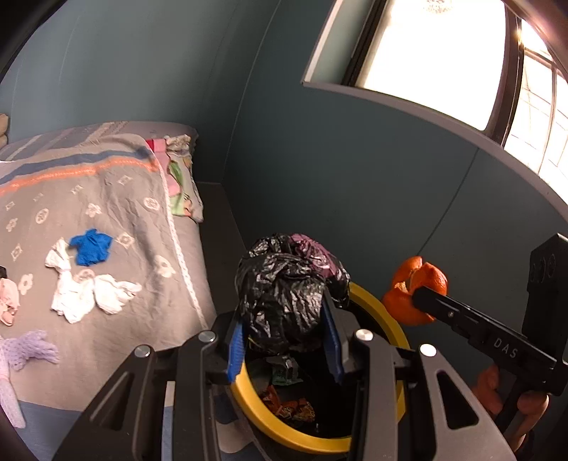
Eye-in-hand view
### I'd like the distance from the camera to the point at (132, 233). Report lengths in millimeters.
Roughly 360 millimeters.

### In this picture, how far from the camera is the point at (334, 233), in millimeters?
Roughly 585 millimeters.

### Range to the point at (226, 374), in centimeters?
Roughly 6.2 centimeters.

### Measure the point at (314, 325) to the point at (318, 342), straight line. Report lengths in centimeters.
Roughly 1.3 centimeters.

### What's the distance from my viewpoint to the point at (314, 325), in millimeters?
Roughly 91 millimeters.

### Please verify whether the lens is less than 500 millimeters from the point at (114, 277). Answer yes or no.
Yes.

